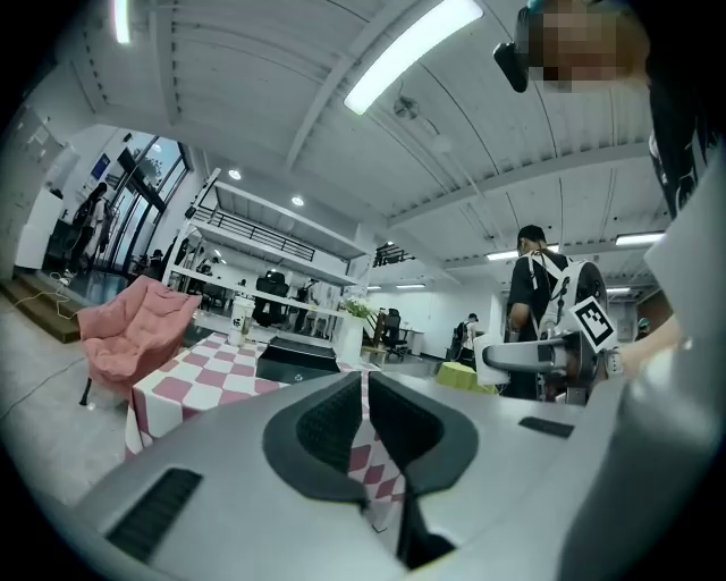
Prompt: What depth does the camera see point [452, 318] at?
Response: 4.53 m

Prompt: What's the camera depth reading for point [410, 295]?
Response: 5.39 m

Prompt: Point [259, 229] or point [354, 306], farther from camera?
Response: point [259, 229]

